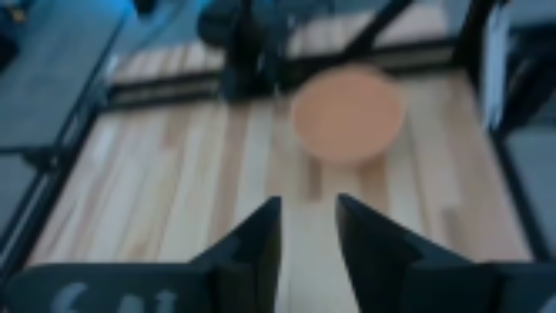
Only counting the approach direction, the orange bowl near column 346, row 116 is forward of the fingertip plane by 311 millimeters.
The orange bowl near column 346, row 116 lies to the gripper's right.
